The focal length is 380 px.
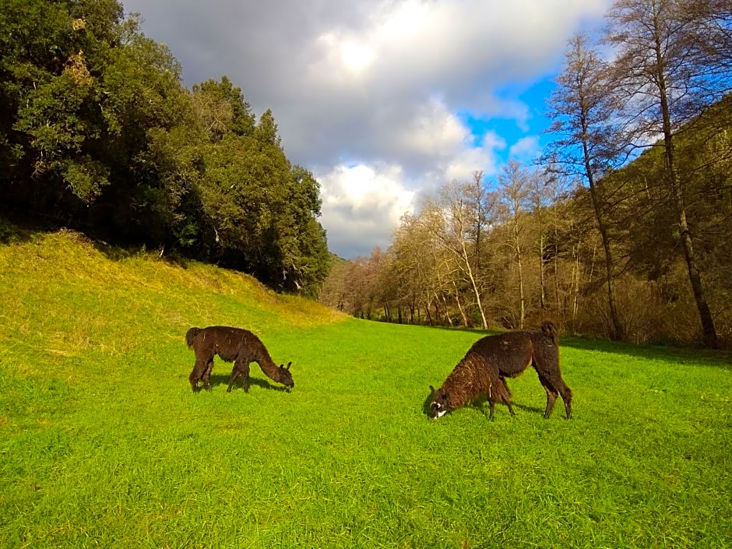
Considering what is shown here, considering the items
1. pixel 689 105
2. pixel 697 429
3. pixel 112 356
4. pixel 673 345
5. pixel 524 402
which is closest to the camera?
pixel 697 429

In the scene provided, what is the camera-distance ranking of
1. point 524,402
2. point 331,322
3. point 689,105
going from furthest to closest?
point 331,322 > point 689,105 > point 524,402

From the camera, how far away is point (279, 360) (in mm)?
15648

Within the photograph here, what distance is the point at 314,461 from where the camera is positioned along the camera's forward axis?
5.71m

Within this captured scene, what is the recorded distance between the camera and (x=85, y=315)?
14891 millimetres

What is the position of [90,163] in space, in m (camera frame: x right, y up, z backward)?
(-12.62, 5.07, -17.23)

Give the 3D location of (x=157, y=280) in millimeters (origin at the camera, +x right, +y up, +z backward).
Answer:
(-13083, -391, -23609)

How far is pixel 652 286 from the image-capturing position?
23.4m

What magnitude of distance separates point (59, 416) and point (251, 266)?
100 ft

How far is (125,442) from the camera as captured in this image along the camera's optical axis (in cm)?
631

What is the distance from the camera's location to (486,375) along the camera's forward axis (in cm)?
803

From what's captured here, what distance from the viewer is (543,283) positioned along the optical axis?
134 ft

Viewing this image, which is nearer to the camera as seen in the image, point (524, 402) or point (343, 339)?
point (524, 402)

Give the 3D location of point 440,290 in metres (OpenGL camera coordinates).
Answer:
(9.68, -2.03, -48.94)

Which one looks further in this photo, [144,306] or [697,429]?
[144,306]

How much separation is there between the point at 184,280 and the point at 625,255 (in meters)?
27.9

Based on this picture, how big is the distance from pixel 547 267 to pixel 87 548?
4488 cm

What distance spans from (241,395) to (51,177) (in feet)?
54.4

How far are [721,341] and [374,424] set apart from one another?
20.0m

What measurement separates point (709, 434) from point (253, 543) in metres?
7.87

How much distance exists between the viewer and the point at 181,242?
28.1 meters

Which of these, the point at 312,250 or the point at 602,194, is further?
the point at 312,250

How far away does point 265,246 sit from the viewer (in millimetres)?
34750
